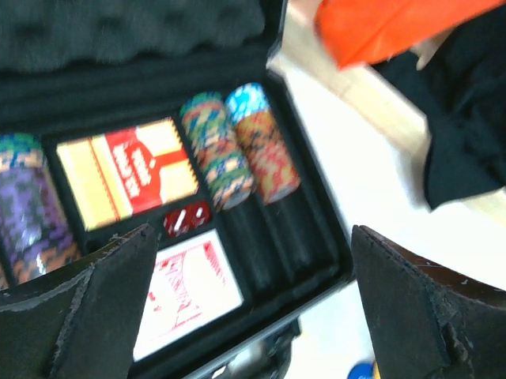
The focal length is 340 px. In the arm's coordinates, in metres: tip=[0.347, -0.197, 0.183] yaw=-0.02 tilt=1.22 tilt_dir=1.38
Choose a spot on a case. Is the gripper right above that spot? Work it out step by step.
Case: at (62, 70)
Spot straight below the gripper: (180, 264)
Offset right in the image ≈ -0.102 m
Offset up in the image ≈ 0.128 m
Image right, in the arm's axes = (cos(yaw), sin(yaw)) = (cos(-0.02), sin(-0.02)) = (1.000, -0.020)
Image up, in the arm's axes = (-sin(yaw), cos(yaw)) = (0.020, 1.000)
Move = offset right × image right + offset up × image up = -0.102 × (1.000, -0.020) + 0.128 × (0.020, 1.000) = (-0.099, 0.130) m
Target = tip + move = (0.347, -0.197) + (-0.099, 0.130) = (0.248, -0.067) m
Distance to move = √((-0.099)² + 0.130²) = 0.163 m
Lined up (within 0.02 m)? 0.163 ≥ 0.02, so no
